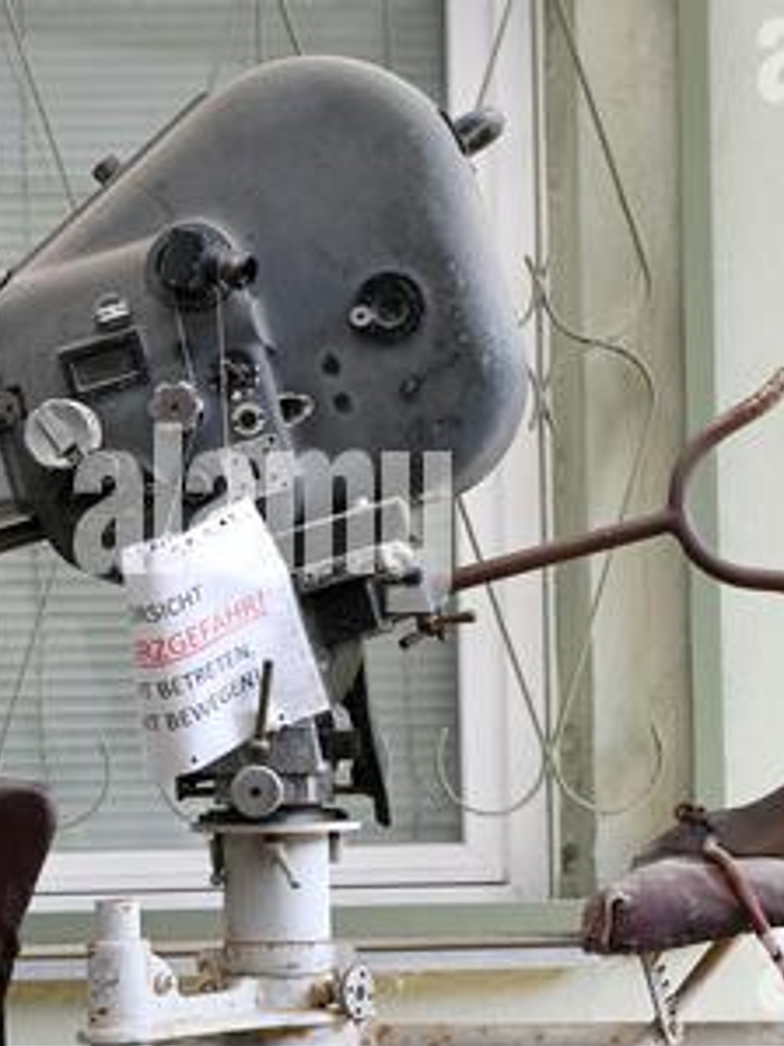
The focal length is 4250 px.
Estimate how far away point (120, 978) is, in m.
3.42
